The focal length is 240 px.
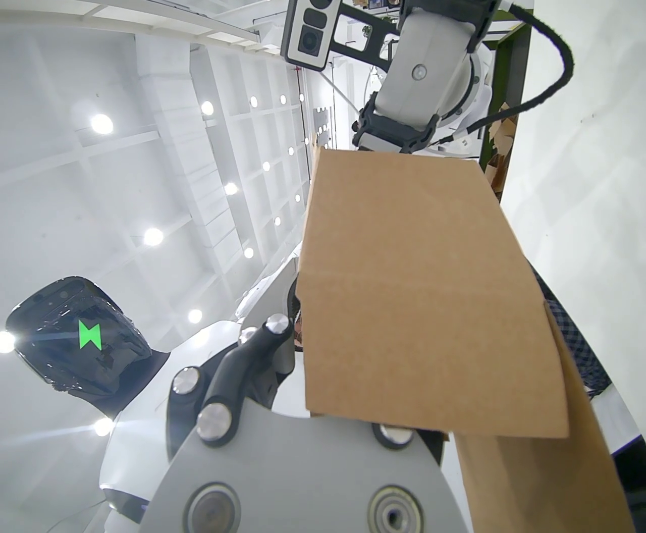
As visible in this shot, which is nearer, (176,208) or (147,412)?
(147,412)

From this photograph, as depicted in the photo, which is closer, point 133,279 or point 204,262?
point 133,279

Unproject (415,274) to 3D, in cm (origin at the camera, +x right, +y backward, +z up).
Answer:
(2.8, -7.4, -0.7)

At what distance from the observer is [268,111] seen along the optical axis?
523.6cm

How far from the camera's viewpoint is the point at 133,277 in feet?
11.417

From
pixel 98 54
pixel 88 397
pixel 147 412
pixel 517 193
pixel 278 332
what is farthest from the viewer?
pixel 98 54

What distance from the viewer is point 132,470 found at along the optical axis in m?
0.245

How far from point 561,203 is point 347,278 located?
434mm

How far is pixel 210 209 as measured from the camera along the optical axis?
4.267m

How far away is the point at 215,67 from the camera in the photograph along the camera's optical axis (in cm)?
392.8

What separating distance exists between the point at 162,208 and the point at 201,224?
25.54 inches

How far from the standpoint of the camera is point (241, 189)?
15.664ft

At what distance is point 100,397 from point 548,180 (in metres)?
0.798

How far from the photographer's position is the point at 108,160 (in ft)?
10.457

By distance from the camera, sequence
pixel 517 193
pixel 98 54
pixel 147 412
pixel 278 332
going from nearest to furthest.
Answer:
pixel 278 332, pixel 147 412, pixel 517 193, pixel 98 54

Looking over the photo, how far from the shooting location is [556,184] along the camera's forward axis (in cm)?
33.8

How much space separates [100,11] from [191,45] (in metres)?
1.395

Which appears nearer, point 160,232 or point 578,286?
point 578,286

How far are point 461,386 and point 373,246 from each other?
0.148 ft

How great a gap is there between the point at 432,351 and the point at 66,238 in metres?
4.418

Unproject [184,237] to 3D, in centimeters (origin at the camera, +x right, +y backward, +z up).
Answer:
(-241.1, -411.5, 22.3)

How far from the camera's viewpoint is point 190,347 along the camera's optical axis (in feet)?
1.237

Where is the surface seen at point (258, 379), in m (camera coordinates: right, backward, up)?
(-0.019, -0.071, -0.039)
